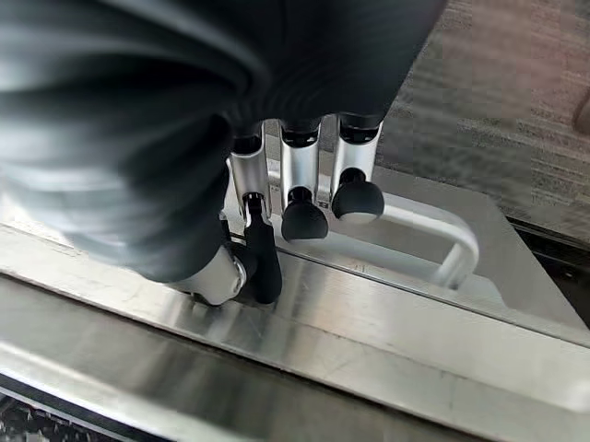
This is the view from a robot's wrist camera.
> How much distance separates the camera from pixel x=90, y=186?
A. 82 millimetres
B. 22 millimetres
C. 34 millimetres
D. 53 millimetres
D
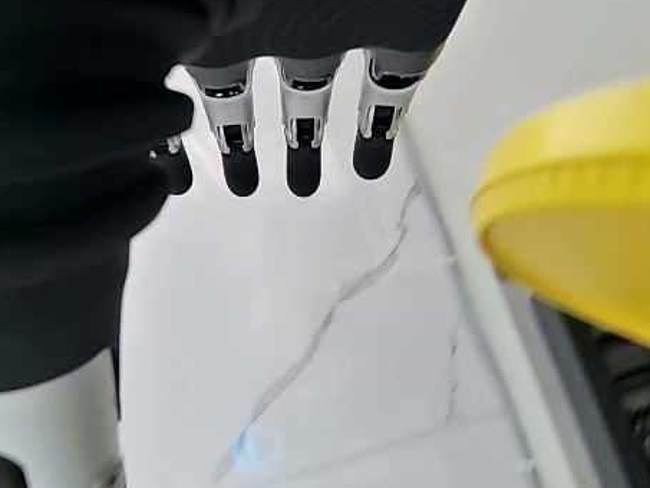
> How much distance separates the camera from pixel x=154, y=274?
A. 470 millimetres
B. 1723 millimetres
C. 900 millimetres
A
